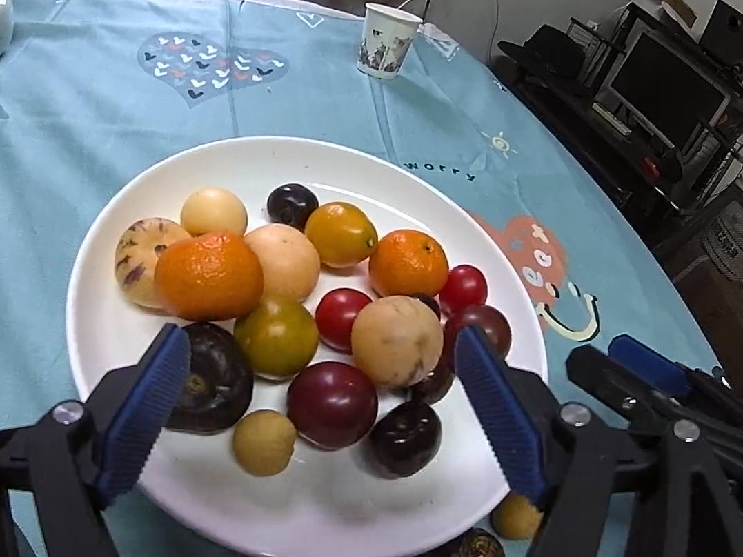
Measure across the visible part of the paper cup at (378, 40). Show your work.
True size ≈ 5.9 cm
Edges: (361, 36), (409, 49)
Size in the image = sqrt((409 - 361)^2 + (49 - 36)^2) = 50 px
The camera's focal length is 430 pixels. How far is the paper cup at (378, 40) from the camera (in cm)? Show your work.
Distance from the camera = focal length * true size / size in the image = 430 * 5.9 / 50 = 50.7 cm
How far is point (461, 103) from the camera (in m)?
0.506
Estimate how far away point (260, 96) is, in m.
0.394
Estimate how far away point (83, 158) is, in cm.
26.8
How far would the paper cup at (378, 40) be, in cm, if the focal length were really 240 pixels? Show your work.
Distance from the camera = focal length * true size / size in the image = 240 * 5.9 / 50 = 28.3 cm
